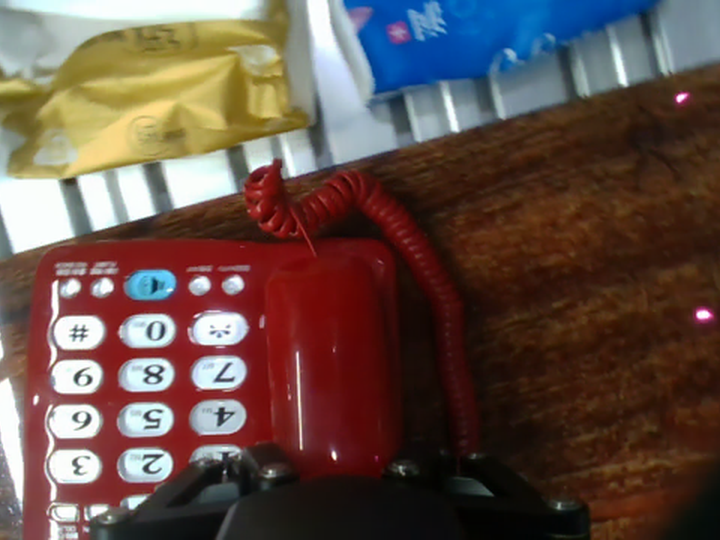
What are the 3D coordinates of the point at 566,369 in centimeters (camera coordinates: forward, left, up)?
(32.6, -9.8, -4.8)

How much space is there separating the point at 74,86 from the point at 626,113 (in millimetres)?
245

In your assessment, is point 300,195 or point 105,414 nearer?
point 105,414

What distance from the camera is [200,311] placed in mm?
296

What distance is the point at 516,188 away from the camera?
12.52 inches

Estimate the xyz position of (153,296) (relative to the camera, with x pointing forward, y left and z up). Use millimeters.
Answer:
(296, 90, -11)

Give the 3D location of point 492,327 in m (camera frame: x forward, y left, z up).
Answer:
(0.324, -0.063, -0.028)

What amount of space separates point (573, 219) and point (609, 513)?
143 millimetres

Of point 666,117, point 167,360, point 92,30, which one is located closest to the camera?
point 92,30

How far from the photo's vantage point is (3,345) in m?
0.329

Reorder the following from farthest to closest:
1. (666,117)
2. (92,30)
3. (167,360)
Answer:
(666,117) → (167,360) → (92,30)

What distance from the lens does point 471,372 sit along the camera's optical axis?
1.070 feet

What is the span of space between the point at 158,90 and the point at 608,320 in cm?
22.8

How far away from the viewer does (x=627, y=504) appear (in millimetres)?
331

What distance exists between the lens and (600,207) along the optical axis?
318 millimetres

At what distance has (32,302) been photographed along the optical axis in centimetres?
30.1

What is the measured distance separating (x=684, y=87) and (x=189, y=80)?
222 mm

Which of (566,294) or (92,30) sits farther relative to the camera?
(566,294)

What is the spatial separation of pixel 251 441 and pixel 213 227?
102 mm

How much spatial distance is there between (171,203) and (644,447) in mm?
255

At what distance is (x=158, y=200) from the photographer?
32.4 cm

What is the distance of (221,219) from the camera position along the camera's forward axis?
12.69 inches
